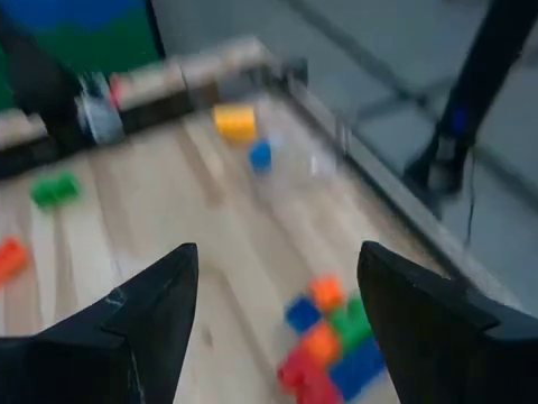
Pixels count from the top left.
Is the red block at (304, 379) beyond a 0.2 meters straight-line reach from the fingertips of the gripper? Answer yes or no.
Yes
Quick one: left or right to line the gripper up with the blue block at (351, 374)?
Right
